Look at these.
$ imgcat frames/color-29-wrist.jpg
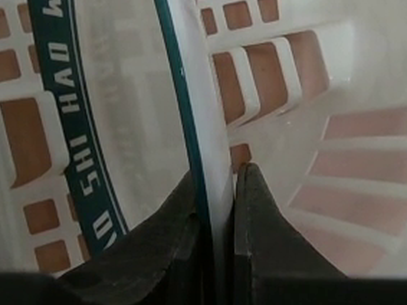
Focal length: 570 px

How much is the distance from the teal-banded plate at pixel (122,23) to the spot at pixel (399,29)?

5 inches

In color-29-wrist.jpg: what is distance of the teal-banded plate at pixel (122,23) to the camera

8 inches

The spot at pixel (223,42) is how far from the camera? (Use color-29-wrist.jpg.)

13 inches

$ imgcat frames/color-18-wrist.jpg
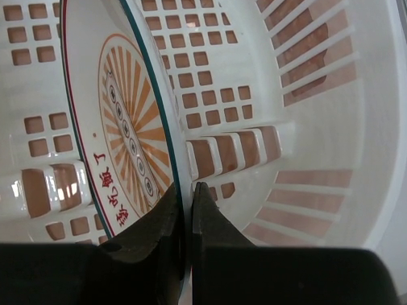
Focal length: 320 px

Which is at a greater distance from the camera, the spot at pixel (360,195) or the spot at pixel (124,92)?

The spot at pixel (360,195)

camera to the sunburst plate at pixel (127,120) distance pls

8 inches

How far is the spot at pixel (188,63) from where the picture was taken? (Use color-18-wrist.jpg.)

13 inches

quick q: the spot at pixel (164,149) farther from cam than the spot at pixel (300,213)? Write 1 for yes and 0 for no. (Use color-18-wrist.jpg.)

0

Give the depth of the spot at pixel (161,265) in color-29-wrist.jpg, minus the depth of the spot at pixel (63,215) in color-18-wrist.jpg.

-8 inches

